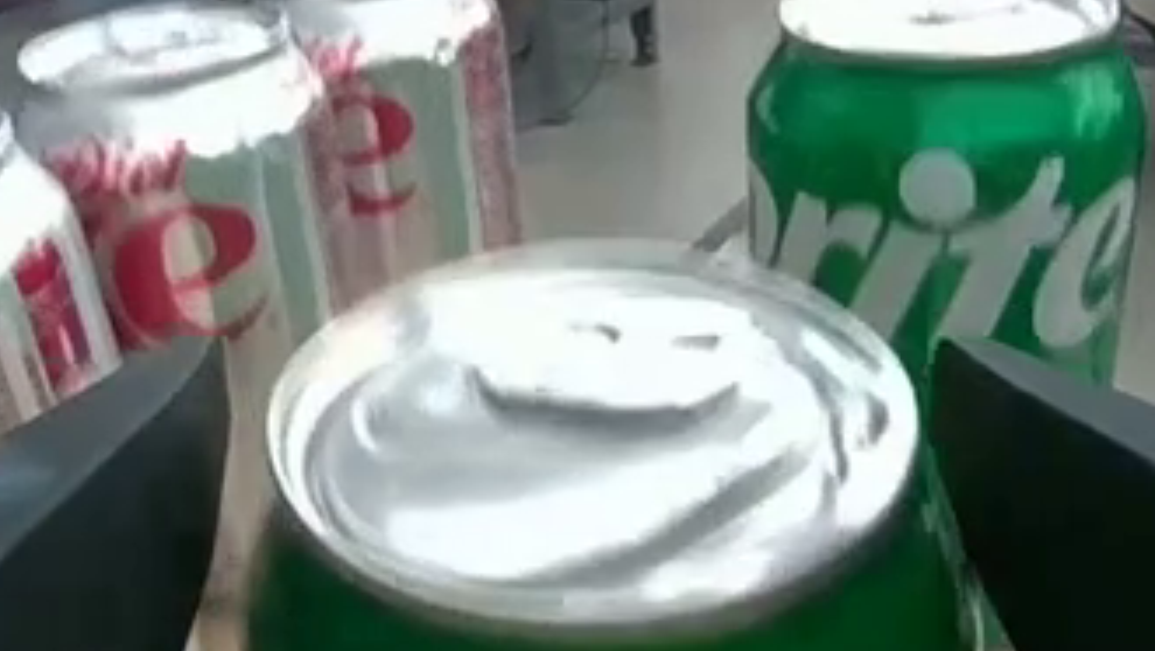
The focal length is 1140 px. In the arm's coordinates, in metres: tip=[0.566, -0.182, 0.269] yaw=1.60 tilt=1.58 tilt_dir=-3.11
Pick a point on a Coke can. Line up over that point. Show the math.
Coke can: at (169, 117)
Spot straight below the gripper: (609, 389)
Error right in the picture ≈ -0.071 m
Error up in the picture ≈ 0.104 m
Picture right, in the arm's axes = (cos(yaw), sin(yaw)) = (cos(1.60), sin(1.60)) = (-0.029, 1.000)
Picture up, in the arm's axes = (-sin(yaw), cos(yaw)) = (-1.000, -0.029)
Move = error right × picture right + error up × picture up = -0.071 × (-0.029, 1.000) + 0.104 × (-1.000, -0.029) = (-0.102, -0.074) m
Goal = tip + move = (0.566, -0.182) + (-0.102, -0.074) = (0.464, -0.256) m
Distance to move = √((-0.102)² + (-0.074)²) = 0.126 m
Already lined up (within 0.02 m)? 0.126 ≥ 0.02, so no
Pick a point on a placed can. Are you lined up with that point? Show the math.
Placed can: at (946, 106)
Spot straight below the gripper: (609, 389)
Error right in the picture ≈ 0.057 m
Error up in the picture ≈ 0.068 m
Picture right, in the arm's axes = (cos(yaw), sin(yaw)) = (cos(1.60), sin(1.60)) = (-0.029, 1.000)
Picture up, in the arm's axes = (-sin(yaw), cos(yaw)) = (-1.000, -0.029)
Move = error right × picture right + error up × picture up = 0.057 × (-0.029, 1.000) + 0.068 × (-1.000, -0.029) = (-0.070, 0.055) m
Goal = tip + move = (0.566, -0.182) + (-0.070, 0.055) = (0.496, -0.127) m
Distance to move = √((-0.070)² + 0.055²) = 0.089 m
Lined up (within 0.02 m)? 0.089 ≥ 0.02, so no
